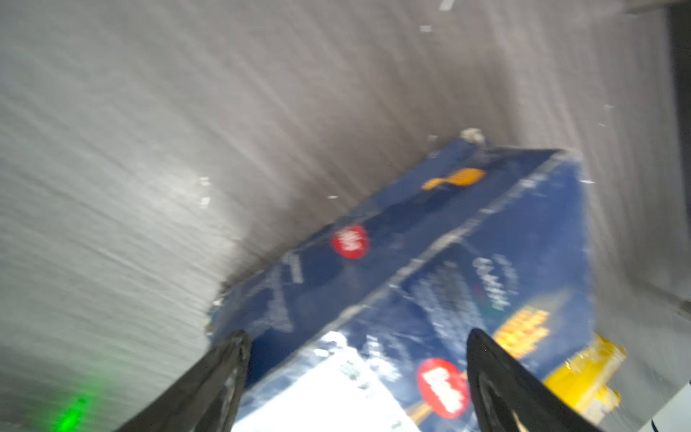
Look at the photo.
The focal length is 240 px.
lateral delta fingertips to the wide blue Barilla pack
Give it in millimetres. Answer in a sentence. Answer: Lining my fingers up with the wide blue Barilla pack takes a sideways move of 45 mm right.
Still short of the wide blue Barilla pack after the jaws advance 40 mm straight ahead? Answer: nope
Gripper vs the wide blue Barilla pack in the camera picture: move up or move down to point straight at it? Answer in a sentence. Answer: To face the wide blue Barilla pack head-on, the arm should shift in its camera frame up.
